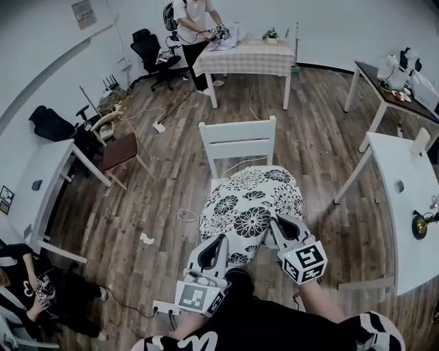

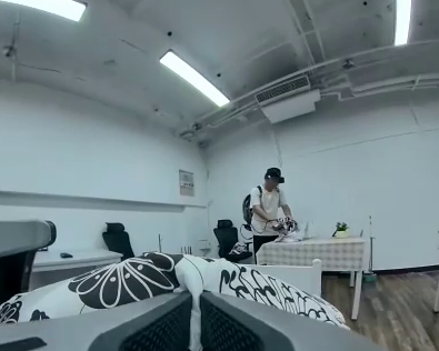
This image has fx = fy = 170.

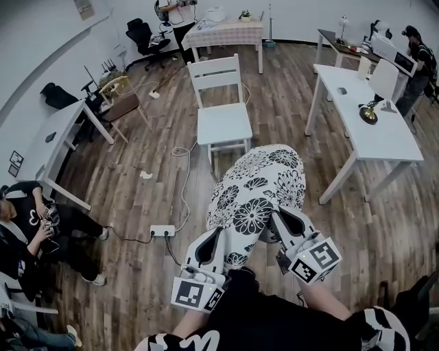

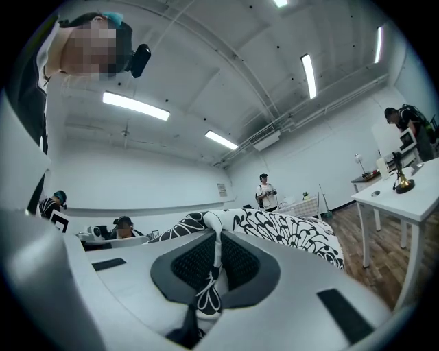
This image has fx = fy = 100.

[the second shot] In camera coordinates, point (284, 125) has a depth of 3.41 m.
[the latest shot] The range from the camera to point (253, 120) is 3.12 m.
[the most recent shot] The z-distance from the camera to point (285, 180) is 3.27 m.
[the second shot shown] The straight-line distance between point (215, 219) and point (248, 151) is 1.74 m.
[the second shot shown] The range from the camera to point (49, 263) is 0.79 m.
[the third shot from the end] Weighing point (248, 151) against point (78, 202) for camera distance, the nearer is point (78, 202).
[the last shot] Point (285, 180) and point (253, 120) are 2.37 m apart.
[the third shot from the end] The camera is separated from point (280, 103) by 2.77 m.
